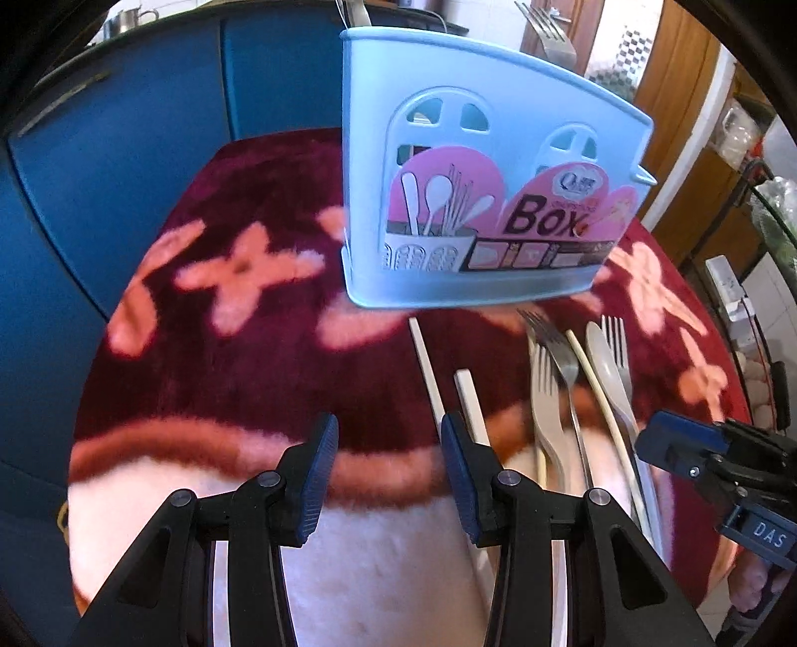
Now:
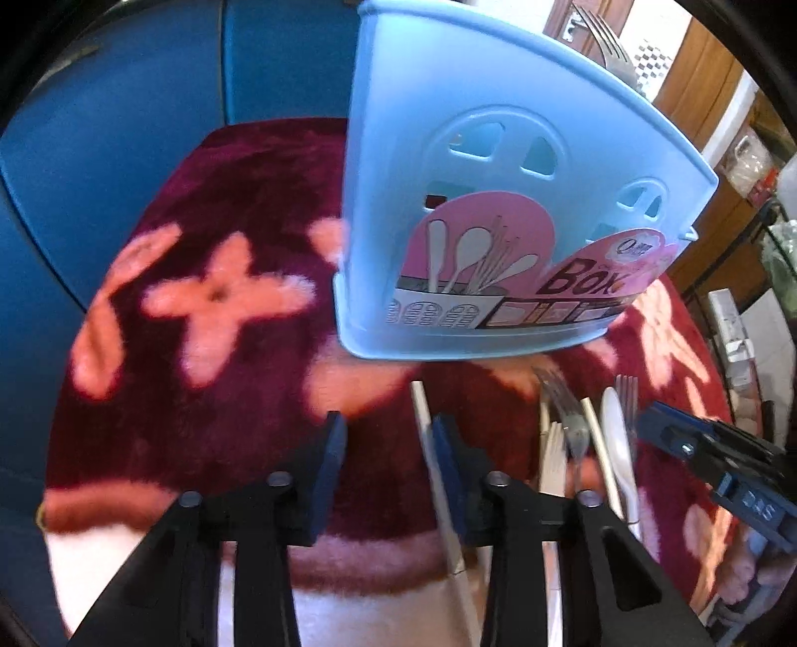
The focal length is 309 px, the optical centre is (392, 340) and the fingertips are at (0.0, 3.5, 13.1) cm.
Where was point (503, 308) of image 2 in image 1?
[478, 249]
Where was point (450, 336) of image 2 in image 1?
[438, 280]
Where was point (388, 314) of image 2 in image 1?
[383, 259]
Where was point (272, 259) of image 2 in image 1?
[288, 239]
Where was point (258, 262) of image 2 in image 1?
[275, 243]
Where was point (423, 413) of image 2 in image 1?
[420, 344]
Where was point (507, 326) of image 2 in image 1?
[487, 269]
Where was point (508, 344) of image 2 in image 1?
[493, 290]
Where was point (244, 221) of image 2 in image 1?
[261, 213]
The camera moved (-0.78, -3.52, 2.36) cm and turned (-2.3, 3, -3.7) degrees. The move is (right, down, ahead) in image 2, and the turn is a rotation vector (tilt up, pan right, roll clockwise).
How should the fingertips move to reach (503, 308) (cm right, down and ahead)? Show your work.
Match in image 1: (478, 249)
Lens distortion: small
With the camera's turn undone = (478, 249) rotated by (2.3, -3, 3.7) degrees = (468, 242)
Parallax in y = 242 - 308 = -66 px
Pixels from centre = 242 - 340 = -98 px
Depth = (focal length × move down - pixels from centre × move ahead) / parallax = (309 × (-3.52) - (-98) × 2.36) / (-66) = (-1087.68 - (-231.28)) / (-66) = -856.4 / (-66) = 13.0 cm
Right of the camera ≈ 4.9 cm
Down from the camera ≈ -1.4 cm
Offset = (right, down, depth) - fingertips = (4.9, -1.4, 13.0) - (0.0, 3.5, 13.1) = (4.9, -4.9, -0.1) cm
Between the fingers? no
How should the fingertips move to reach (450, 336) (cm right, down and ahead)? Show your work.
Match in image 1: (438, 280)
Lens distortion: small
With the camera's turn undone = (438, 280) rotated by (2.3, -3, 3.7) degrees = (426, 270)
Parallax in y = 270 - 336 = -66 px
Pixels from centre = 270 - 340 = -70 px
Depth = (focal length × move down - pixels from centre × move ahead) / parallax = (309 × (-3.52) - (-70) × 2.36) / (-66) = (-1087.68 - (-165.2)) / (-66) = -922.48 / (-66) = 14.0 cm
Right of the camera = (x - centre x) × depth / focal length = (450 - 392) × 14.0 / 309 = 2.6 cm
Down from the camera = (y - centre y) × depth / focal length = (336 - 340) × 14.0 / 309 = -0.2 cm
Offset = (right, down, depth) - fingertips = (2.6, -0.2, 14.0) - (0.0, 3.5, 13.1) = (2.6, -3.7, 0.9) cm
Between the fingers? no
